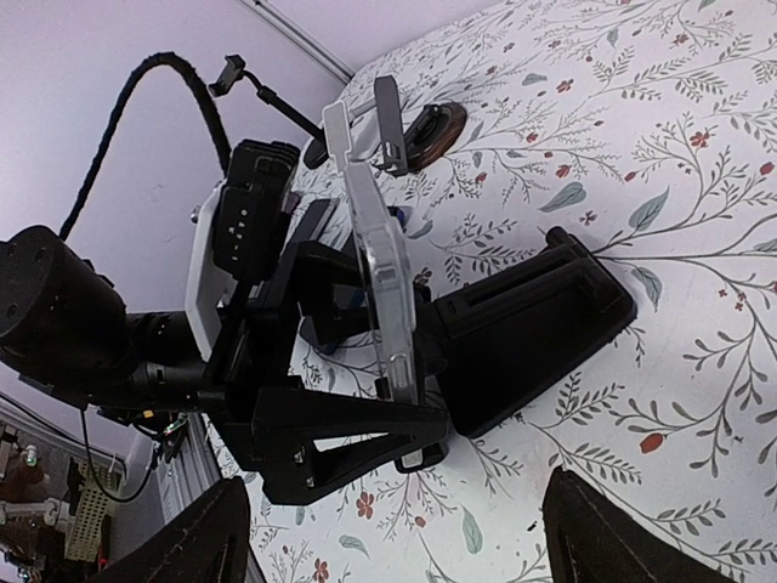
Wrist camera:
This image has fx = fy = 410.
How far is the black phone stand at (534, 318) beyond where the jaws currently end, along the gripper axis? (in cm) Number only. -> 12.3
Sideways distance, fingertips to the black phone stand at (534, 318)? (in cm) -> right: 7.6
